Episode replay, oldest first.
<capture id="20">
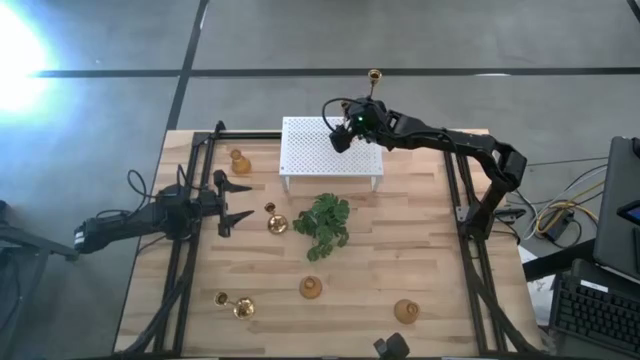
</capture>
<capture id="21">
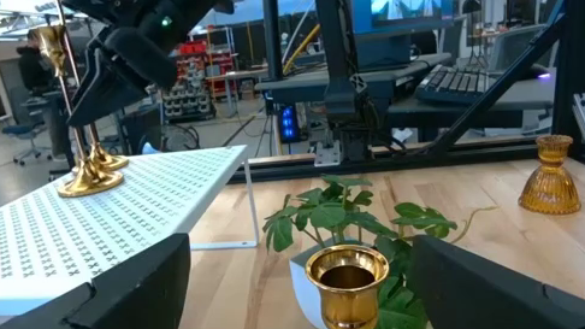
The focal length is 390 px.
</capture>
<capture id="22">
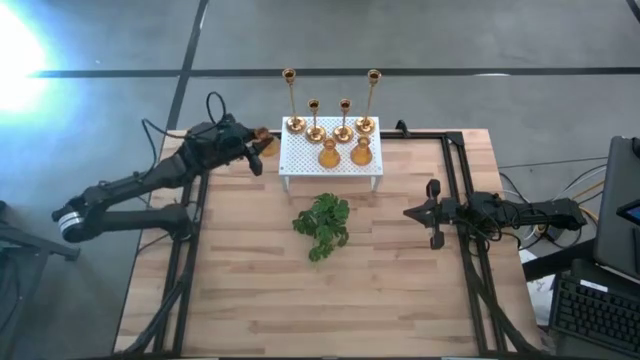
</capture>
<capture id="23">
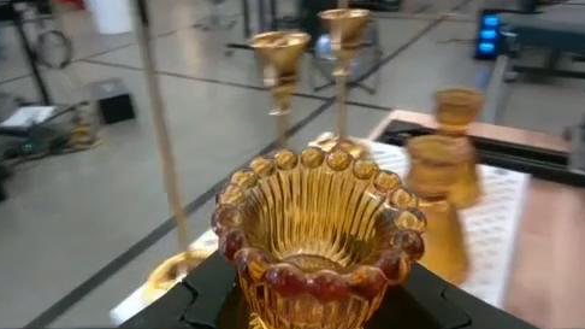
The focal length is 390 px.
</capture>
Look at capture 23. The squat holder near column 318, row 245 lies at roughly 10.1 centimetres from the camera.
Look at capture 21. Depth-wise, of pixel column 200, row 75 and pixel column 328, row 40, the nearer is pixel column 328, row 40.
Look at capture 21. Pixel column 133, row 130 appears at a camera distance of 327.0 centimetres.
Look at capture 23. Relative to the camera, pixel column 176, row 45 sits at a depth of 505.7 centimetres.
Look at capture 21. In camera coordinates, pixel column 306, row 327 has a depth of 37.7 centimetres.
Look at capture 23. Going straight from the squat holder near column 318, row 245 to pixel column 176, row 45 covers 541.9 centimetres.
